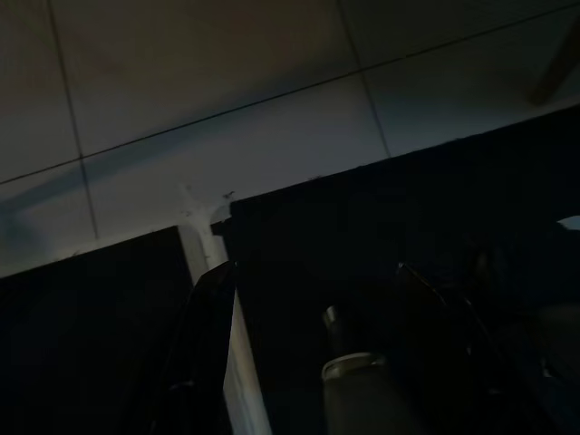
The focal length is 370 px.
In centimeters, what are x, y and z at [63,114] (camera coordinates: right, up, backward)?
(-38.1, 17.0, -61.3)

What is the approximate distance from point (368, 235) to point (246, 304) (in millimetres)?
203

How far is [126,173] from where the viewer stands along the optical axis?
1.925 feet

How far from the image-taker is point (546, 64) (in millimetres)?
553

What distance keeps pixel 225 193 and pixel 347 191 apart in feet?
0.61

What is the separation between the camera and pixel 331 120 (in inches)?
22.52

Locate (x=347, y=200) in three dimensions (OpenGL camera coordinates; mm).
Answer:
(81, 24, -548)

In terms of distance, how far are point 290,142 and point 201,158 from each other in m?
0.14

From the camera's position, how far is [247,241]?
1.804 feet

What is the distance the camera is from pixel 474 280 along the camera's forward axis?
51.2 centimetres

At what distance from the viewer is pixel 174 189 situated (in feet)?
1.88

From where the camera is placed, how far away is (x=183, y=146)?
0.58 meters

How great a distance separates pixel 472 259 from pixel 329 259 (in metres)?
0.20

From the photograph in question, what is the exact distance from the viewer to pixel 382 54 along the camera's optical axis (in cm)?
58.2

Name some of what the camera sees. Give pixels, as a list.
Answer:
- tiled floor (226, 82)
